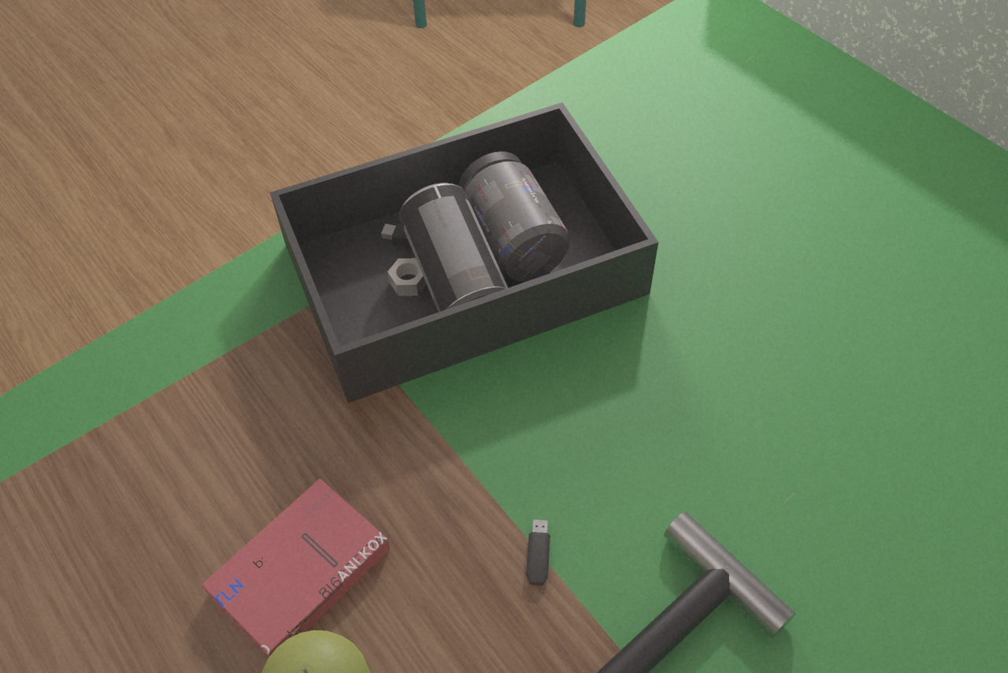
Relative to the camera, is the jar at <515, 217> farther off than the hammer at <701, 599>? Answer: yes
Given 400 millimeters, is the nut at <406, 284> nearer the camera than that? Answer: no
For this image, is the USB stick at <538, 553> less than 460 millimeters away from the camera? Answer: no
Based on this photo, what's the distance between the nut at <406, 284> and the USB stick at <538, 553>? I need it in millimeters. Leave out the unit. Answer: 288
